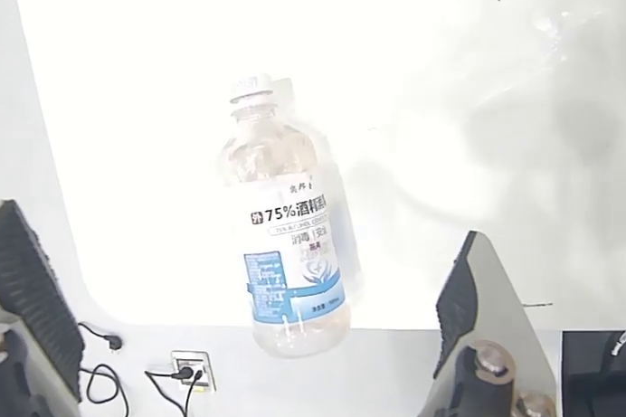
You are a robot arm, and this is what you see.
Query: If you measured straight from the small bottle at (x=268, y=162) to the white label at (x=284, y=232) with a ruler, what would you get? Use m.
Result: Approximately 0.045 meters
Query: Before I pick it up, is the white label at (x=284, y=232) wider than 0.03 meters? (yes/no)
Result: Yes
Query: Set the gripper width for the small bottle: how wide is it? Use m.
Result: Approximately 0.055 meters
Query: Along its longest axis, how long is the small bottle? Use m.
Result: Approximately 0.183 meters
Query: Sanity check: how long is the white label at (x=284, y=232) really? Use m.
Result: Approximately 0.085 meters
